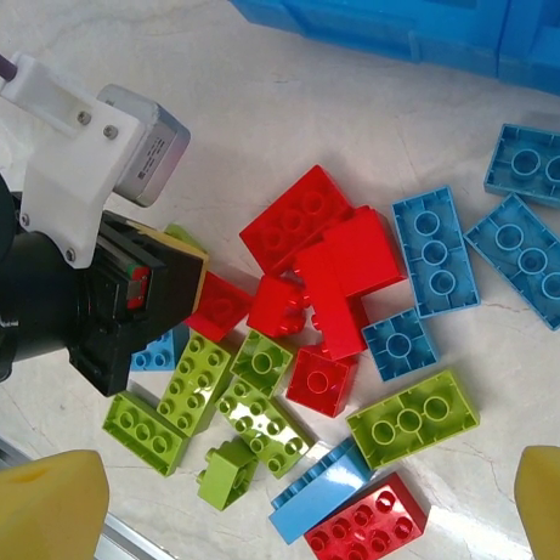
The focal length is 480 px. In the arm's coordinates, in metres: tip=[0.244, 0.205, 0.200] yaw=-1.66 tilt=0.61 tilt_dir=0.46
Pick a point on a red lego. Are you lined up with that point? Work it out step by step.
Red lego: pixel (386, 519)
Spot straight below the gripper: (418, 373)
Error right in the picture: about -0.020 m
Error up in the picture: about -0.081 m
Picture right, in the arm's axes = (cos(yaw), sin(yaw)) = (cos(-1.66), sin(-1.66)) = (-0.089, -0.996)
Picture up, in the arm's axes = (-sin(yaw), cos(yaw)) = (0.996, -0.089)
Move = error right * picture right + error up * picture up = -0.020 * (-0.089, -0.996) + (-0.081) * (0.996, -0.089) = (-0.079, 0.027) m
Goal = tip + move = (0.244, 0.205) + (-0.079, 0.027) = (0.165, 0.232) m
Length of the move = sqrt((-0.079)^2 + 0.027^2) = 0.083 m
Lined up (within 0.02 m)? 0.083 >= 0.02, so no
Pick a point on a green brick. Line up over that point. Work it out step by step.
Green brick: pixel (430, 412)
Spot straight below the gripper: (418, 373)
Error right in the picture: about 0.005 m
Error up in the picture: about -0.021 m
Picture right, in the arm's axes = (cos(yaw), sin(yaw)) = (cos(-1.66), sin(-1.66)) = (-0.089, -0.996)
Picture up, in the arm's axes = (-sin(yaw), cos(yaw)) = (0.996, -0.089)
Move = error right * picture right + error up * picture up = 0.005 * (-0.089, -0.996) + (-0.021) * (0.996, -0.089) = (-0.021, -0.003) m
Goal = tip + move = (0.244, 0.205) + (-0.021, -0.003) = (0.223, 0.202) m
Length of the move = sqrt((-0.021)^2 + (-0.003)^2) = 0.021 m
Lined up already (within 0.02 m)? 0.021 >= 0.02, so no
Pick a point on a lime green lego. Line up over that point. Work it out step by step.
Lime green lego: pixel (271, 431)
Spot straight below the gripper: (418, 373)
Error right in the picture: about -0.093 m
Error up in the picture: about -0.040 m
Picture right, in the arm's axes = (cos(yaw), sin(yaw)) = (cos(-1.66), sin(-1.66)) = (-0.089, -0.996)
Picture up, in the arm's axes = (-sin(yaw), cos(yaw)) = (0.996, -0.089)
Move = error right * picture right + error up * picture up = -0.093 * (-0.089, -0.996) + (-0.040) * (0.996, -0.089) = (-0.032, 0.096) m
Goal = tip + move = (0.244, 0.205) + (-0.032, 0.096) = (0.212, 0.301) m
Length of the move = sqrt((-0.032)^2 + 0.096^2) = 0.101 m
Lined up already (within 0.02 m)? 0.101 >= 0.02, so no
